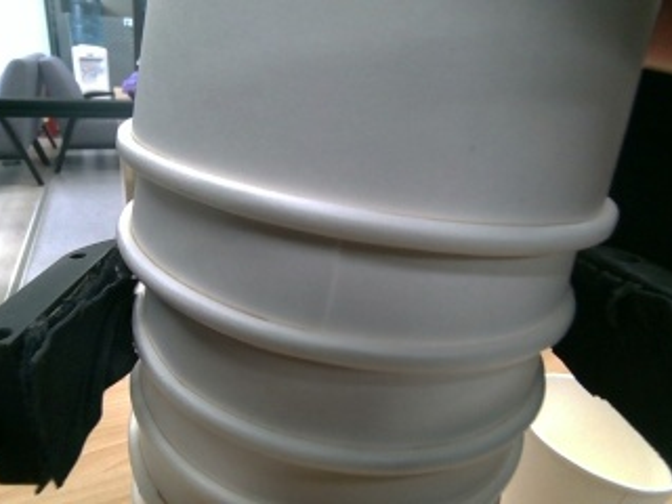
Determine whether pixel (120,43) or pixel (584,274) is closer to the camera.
pixel (584,274)
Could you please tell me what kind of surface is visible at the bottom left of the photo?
A light wooden surface
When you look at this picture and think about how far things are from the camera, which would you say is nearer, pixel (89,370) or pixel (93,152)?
pixel (89,370)
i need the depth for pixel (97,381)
8 centimeters
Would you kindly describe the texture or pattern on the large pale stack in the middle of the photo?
It has smooth walls with a series of raised, rounded rims running around it, one below another.
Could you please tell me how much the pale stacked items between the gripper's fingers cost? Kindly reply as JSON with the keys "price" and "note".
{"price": null, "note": "I'm sorry, but the price can't be told from this photo."}
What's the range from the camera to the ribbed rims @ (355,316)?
6 centimeters
